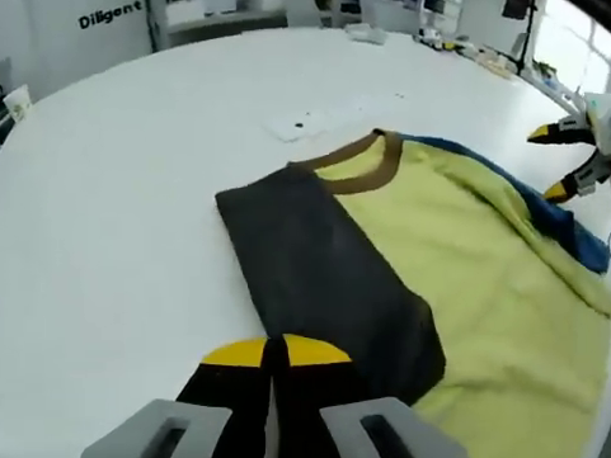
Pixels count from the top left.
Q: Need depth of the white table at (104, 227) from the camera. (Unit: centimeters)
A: Roughly 18.4 cm from the viewpoint.
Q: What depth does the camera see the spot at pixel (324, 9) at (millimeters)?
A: I'd estimate 1823 mm.
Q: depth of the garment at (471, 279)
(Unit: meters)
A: The garment at (471, 279) sits about 0.184 m away.
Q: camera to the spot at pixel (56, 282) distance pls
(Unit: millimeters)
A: Close to 144 mm.
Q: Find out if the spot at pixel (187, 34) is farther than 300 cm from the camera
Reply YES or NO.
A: NO.
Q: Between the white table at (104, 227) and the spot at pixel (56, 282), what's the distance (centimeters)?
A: Roughly 6.6 cm in a straight line.
